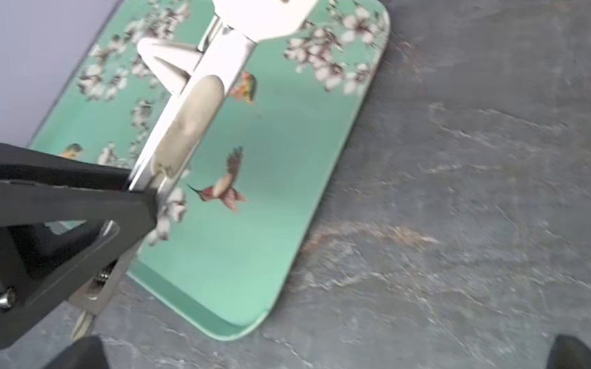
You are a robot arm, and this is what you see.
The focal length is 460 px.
Query: For this image, is the spot at 380,252 less than 900mm away from the camera?
Result: yes
Query: What's the distance to the spot at 101,52 from the camera position?
Result: roughly 663mm
Query: i need the depth for the spot at 182,89
Result: roughly 197mm
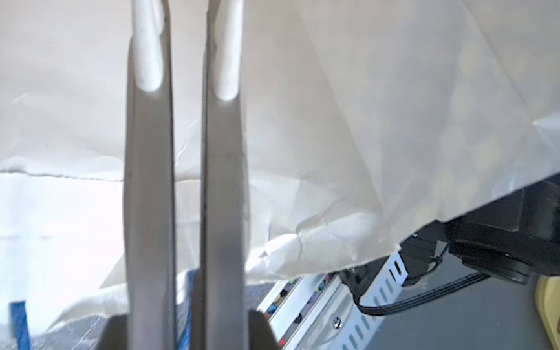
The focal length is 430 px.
Query: For this image, is the spot at 416,288 less than 1300mm away from the camera?
Result: yes
Query: What's the distance to the spot at 542,230 from the camera position?
Result: roughly 358mm
Query: i need the depth for the spot at 448,325
Result: roughly 574mm
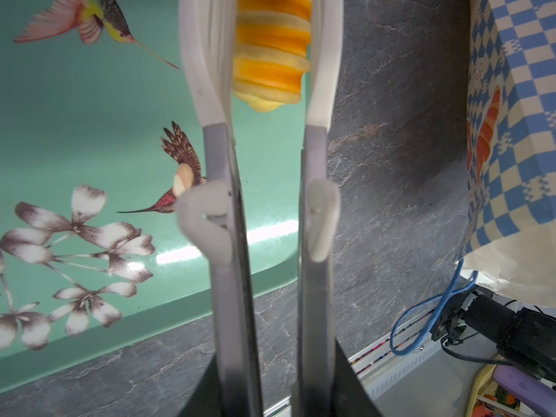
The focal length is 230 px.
Query: For this image, is the spot at 384,107 less than 400mm away from the camera?
Result: yes
Query: What's the distance to the spot at 27,363 from the camera position?
Result: roughly 154mm
Query: i need the depth for the spot at 9,210
Result: roughly 131mm
